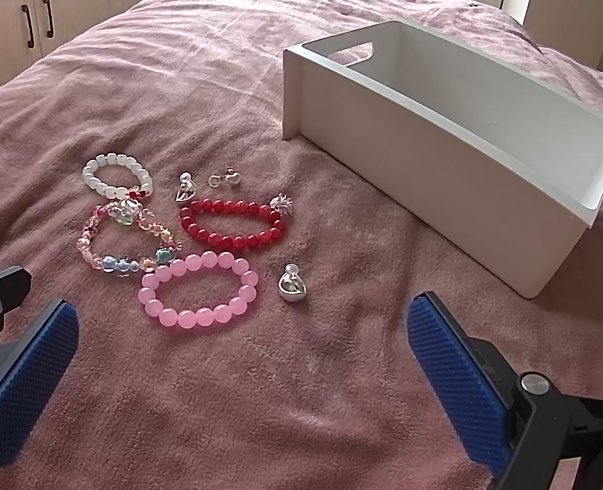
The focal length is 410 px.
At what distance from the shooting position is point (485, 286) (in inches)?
11.53

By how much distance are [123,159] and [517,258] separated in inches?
13.44

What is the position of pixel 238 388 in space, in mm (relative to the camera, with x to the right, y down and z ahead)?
(-35, 85, 229)

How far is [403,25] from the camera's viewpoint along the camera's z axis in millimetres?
408

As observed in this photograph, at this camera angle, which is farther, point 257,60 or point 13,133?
point 257,60

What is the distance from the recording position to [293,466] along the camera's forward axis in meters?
0.20

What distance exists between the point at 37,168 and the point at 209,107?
19.0 centimetres

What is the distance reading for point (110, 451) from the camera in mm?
189

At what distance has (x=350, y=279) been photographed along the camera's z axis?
295mm

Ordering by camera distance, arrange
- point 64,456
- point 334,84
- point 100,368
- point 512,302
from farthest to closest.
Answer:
1. point 334,84
2. point 512,302
3. point 100,368
4. point 64,456

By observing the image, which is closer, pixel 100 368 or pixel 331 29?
pixel 100 368

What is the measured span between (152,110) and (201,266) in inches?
7.87

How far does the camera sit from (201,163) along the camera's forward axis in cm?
35.4

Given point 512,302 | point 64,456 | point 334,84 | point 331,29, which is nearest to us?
point 64,456

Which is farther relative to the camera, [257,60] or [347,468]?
[257,60]

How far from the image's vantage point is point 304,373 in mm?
243

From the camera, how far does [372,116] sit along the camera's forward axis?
0.31 metres

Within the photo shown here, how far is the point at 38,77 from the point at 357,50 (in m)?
0.46

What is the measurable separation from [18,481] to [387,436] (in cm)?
21.3

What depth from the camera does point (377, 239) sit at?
0.32 meters

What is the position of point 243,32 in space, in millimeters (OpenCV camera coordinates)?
(-81, -317, 549)

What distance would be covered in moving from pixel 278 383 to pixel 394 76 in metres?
0.38

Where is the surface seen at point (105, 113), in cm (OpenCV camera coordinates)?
(-20.6, -13.6, 37.9)
